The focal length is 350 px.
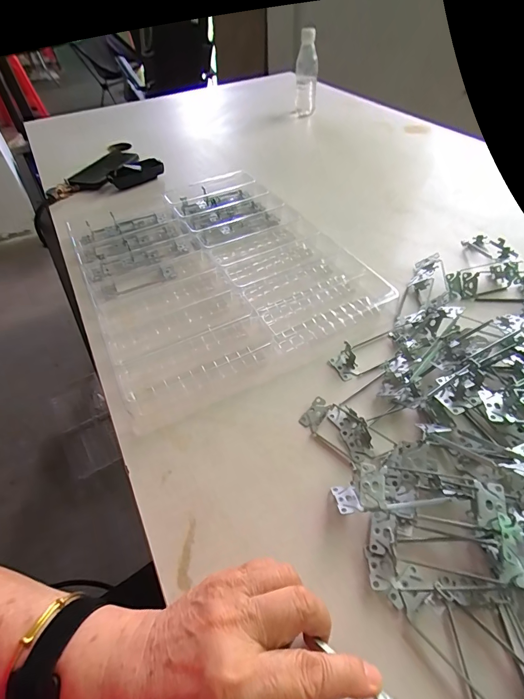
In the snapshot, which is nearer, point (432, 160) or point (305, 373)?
point (305, 373)

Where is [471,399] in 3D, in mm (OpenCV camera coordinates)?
(196, 47, 331)

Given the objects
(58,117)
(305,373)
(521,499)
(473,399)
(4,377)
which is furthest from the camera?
(4,377)

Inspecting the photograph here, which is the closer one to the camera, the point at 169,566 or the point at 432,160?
the point at 169,566

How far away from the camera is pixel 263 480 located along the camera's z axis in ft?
1.055

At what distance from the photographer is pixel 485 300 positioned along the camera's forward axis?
1.500 feet

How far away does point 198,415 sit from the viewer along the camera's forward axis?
1.201 feet

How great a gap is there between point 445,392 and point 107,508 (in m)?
1.021

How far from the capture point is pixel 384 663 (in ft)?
0.778

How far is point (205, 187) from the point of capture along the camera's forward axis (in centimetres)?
61.5

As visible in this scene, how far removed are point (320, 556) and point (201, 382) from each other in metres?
0.203

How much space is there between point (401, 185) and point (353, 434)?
1.792ft

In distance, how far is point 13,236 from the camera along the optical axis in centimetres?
188.0

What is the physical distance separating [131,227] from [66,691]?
0.586 m

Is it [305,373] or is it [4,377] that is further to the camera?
[4,377]

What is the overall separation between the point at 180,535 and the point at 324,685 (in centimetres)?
14.4

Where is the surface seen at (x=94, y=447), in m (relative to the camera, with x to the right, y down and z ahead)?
(-0.523, 0.305, 1.102)

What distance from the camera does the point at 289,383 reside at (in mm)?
390

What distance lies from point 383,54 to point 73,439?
157.6 centimetres

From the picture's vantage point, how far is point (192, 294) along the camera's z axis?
488 mm

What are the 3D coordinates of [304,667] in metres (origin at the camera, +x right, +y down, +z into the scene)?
(0.024, 0.177, 0.197)

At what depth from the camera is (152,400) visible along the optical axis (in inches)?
15.11

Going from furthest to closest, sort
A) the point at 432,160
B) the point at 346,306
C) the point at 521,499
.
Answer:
the point at 432,160, the point at 346,306, the point at 521,499
